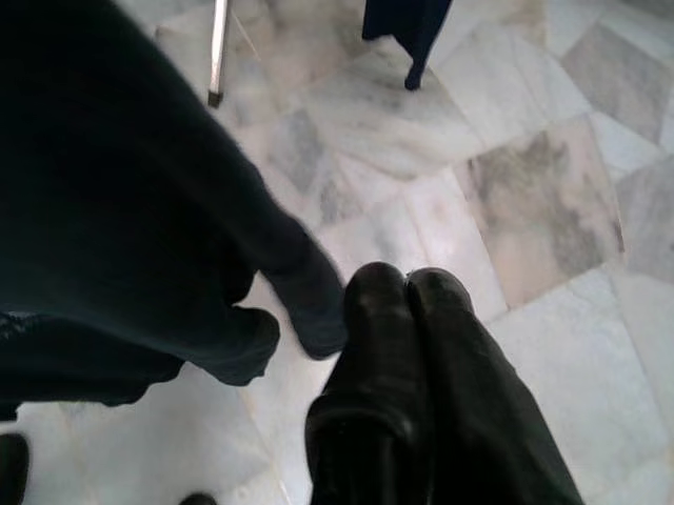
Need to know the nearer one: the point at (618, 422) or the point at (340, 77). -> point at (618, 422)
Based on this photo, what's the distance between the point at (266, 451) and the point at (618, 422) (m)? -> 0.604
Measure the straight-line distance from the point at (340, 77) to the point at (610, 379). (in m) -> 0.787
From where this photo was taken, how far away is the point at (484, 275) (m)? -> 0.805
